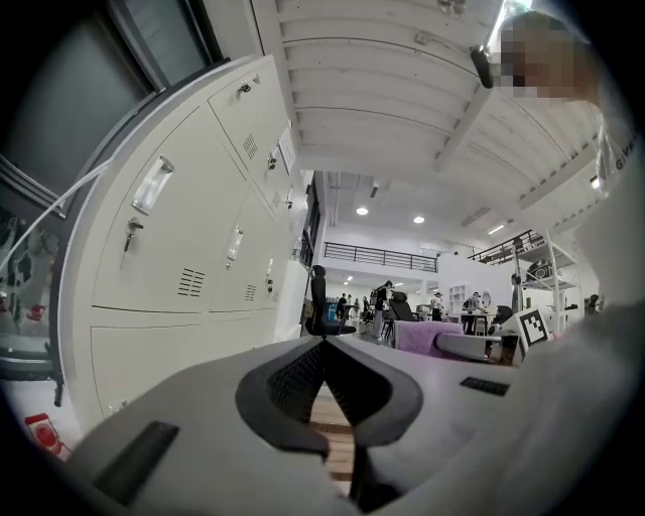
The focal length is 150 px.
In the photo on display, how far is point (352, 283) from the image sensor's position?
221.81 inches

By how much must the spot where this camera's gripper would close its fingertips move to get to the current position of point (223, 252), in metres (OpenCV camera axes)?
(-0.306, -0.069, 0.299)

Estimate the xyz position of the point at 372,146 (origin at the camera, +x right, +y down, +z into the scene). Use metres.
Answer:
(0.626, -1.408, 1.629)

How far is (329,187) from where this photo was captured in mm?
5042

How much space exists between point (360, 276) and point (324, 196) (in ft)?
10.48

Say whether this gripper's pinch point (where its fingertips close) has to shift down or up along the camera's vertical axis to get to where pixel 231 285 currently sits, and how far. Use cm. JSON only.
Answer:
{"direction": "down", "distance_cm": 4.1}

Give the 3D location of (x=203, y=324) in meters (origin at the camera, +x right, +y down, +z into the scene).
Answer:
(-0.331, 0.184, 0.338)

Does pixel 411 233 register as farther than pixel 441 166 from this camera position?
Yes

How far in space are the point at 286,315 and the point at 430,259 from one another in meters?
6.19

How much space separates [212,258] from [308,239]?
14.109ft

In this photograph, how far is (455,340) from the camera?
165 mm

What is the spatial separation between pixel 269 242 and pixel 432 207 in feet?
17.92

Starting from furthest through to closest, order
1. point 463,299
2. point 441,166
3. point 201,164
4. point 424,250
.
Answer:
point 424,250 → point 463,299 → point 441,166 → point 201,164

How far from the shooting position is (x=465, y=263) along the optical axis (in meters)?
4.50

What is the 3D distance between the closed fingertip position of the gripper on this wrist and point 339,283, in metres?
5.69

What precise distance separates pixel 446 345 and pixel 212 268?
540mm

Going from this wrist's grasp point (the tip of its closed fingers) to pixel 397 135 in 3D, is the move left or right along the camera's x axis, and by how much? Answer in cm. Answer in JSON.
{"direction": "right", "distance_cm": 86.7}

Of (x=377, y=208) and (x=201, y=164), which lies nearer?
(x=201, y=164)

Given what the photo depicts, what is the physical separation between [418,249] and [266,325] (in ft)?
20.06

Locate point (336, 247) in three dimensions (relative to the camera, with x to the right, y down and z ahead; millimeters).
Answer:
(479, -374, 5493)

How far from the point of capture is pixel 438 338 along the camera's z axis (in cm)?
18.5

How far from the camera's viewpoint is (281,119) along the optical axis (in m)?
0.57

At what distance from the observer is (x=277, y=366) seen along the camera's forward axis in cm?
6.4

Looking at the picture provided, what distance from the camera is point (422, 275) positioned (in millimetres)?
5088

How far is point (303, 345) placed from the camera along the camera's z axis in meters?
0.09

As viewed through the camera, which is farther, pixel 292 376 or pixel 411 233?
pixel 411 233

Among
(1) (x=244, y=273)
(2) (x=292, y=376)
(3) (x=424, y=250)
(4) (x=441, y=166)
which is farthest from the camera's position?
(3) (x=424, y=250)
